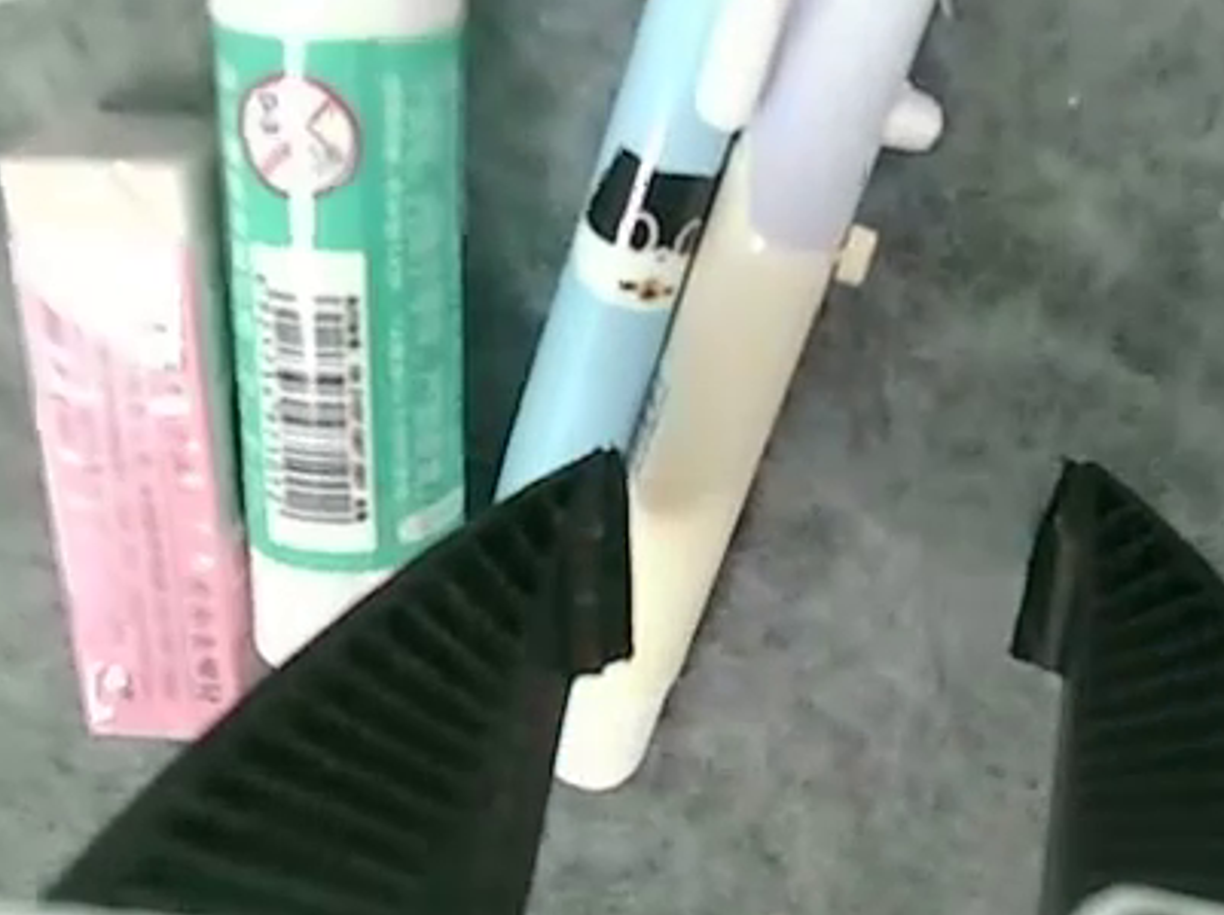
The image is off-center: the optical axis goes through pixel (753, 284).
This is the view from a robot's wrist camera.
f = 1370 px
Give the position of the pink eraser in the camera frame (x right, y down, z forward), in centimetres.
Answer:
(-5.3, -0.7, 11.5)
